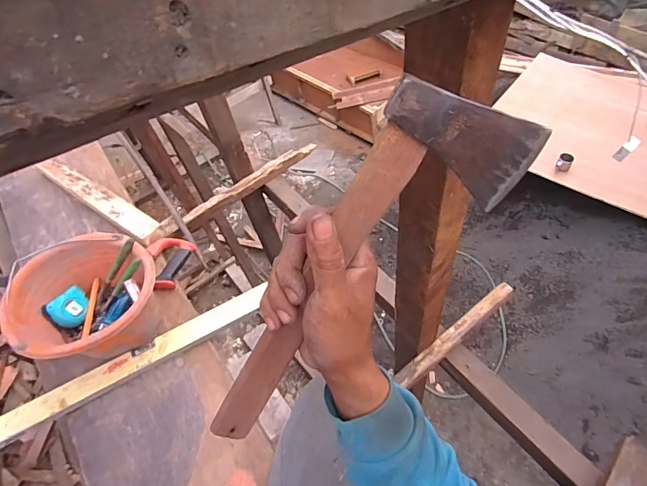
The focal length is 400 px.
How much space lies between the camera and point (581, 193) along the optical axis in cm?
228.3

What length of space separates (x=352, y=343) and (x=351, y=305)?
0.093ft

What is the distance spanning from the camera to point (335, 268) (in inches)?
10.43

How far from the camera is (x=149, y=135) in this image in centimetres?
246.3

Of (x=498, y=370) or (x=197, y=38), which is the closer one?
(x=197, y=38)

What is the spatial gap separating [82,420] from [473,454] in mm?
2038

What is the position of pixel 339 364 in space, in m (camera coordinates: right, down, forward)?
(0.013, 0.085, 0.282)

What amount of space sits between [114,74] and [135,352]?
82.7 centimetres

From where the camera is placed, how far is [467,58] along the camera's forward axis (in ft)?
1.014

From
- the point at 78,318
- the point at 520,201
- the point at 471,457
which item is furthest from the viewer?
the point at 520,201

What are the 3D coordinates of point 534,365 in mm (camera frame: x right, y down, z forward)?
(1201, 694, 2177)

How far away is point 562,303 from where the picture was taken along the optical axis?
222.3 cm

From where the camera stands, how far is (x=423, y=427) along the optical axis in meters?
0.334

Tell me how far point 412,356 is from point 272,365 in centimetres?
51.8

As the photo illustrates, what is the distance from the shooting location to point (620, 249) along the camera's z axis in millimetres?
2074

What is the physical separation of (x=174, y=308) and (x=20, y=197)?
0.632 meters

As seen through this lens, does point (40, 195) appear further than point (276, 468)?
Yes

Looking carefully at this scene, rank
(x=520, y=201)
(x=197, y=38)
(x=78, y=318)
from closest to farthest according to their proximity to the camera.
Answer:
(x=197, y=38), (x=78, y=318), (x=520, y=201)

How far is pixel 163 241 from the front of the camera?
1.015m

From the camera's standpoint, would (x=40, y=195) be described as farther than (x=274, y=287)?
Yes

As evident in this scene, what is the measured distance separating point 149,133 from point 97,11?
8.441 feet

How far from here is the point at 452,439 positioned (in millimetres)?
2141

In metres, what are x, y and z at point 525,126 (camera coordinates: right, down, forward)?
(0.125, -0.072, 0.237)
